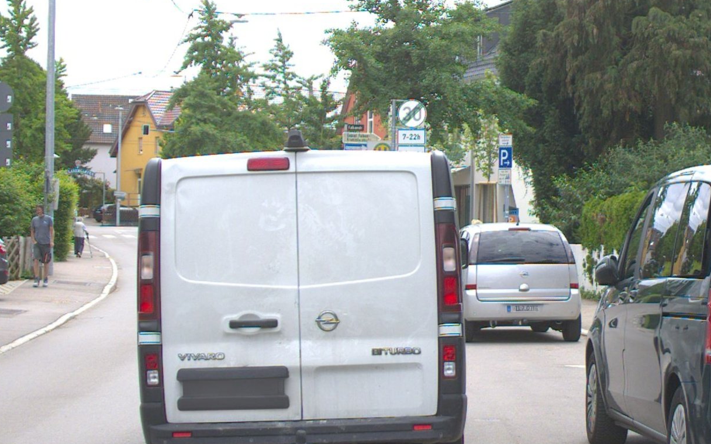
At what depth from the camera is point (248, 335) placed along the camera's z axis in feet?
35.0

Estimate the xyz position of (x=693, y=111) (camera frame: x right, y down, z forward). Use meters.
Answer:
(8.14, -2.63, 48.06)

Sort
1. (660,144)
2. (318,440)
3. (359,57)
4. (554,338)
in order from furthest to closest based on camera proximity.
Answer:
(660,144) → (359,57) → (554,338) → (318,440)

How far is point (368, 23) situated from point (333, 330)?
3334 centimetres

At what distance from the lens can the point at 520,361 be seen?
22641mm

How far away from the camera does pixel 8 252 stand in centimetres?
4246

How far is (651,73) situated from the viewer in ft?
145

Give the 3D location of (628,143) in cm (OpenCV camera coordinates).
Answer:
(631, -180, 4614)

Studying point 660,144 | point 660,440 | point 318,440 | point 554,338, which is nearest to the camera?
point 318,440

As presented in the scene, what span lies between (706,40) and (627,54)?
250 cm

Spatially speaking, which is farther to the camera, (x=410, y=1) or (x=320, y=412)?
(x=410, y=1)

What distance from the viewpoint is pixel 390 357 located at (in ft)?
35.1

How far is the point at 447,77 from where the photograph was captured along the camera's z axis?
41569 millimetres

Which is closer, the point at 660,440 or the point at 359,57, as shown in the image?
the point at 660,440

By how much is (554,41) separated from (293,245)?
38.2 metres

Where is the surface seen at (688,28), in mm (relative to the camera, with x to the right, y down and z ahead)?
(7143, -4127, 42859)

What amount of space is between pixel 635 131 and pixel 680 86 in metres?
1.47

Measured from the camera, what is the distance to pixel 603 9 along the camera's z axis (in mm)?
44857

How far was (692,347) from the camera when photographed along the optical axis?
32.3ft

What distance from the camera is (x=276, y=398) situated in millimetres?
10777

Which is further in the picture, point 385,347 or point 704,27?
point 704,27

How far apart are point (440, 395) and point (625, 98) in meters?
34.2

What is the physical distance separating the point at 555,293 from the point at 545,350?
5.99ft
